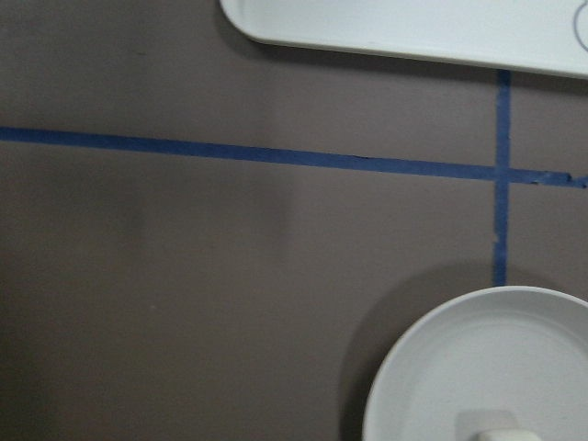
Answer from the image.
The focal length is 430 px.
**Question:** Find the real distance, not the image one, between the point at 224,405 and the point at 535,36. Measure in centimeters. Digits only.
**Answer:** 33.7

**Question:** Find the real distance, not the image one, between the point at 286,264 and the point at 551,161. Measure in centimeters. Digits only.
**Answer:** 20.0

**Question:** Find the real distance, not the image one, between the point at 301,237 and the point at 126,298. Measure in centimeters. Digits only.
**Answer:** 12.7

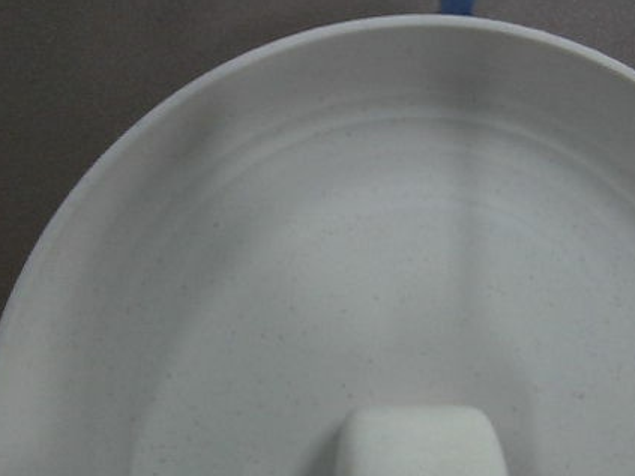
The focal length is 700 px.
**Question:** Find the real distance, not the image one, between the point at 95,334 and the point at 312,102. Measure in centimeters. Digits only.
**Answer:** 7.8

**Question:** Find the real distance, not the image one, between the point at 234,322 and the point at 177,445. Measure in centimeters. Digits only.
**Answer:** 3.3

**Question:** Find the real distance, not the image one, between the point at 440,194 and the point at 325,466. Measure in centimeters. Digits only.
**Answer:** 7.7

